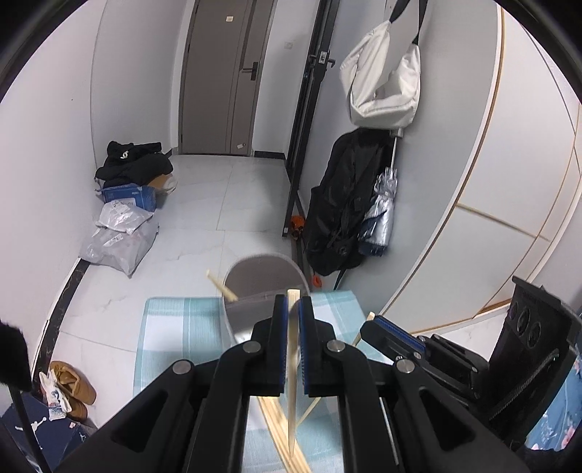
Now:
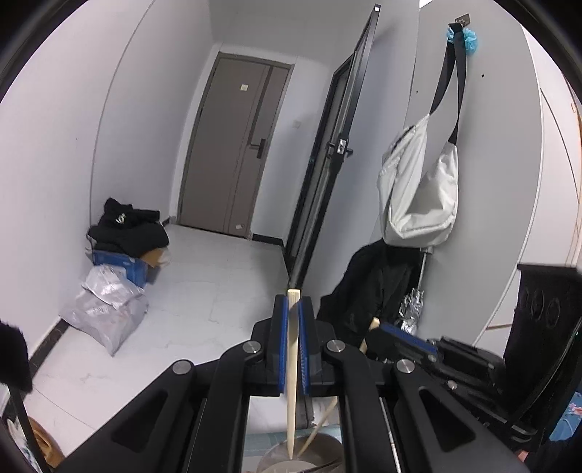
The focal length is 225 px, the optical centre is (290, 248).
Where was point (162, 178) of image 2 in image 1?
[158, 114]
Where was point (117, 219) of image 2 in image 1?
[121, 156]
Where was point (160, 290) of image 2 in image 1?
[169, 212]
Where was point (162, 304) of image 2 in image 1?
[172, 223]
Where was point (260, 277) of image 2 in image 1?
[264, 187]
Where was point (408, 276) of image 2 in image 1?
[380, 154]
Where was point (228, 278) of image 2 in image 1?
[232, 191]
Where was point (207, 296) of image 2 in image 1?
[214, 209]
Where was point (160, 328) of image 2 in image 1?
[172, 243]
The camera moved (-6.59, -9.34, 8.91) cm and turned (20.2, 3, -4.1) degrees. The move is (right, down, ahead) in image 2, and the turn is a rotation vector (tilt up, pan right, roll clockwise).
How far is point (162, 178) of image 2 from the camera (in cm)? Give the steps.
Match in image 1: (158, 114)
Lens distortion: too large to triangulate
Depth ~ 176.3 cm
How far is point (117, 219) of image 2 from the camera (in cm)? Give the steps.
Match in image 1: (121, 156)
Lens distortion: too large to triangulate
Depth ~ 88.7 cm
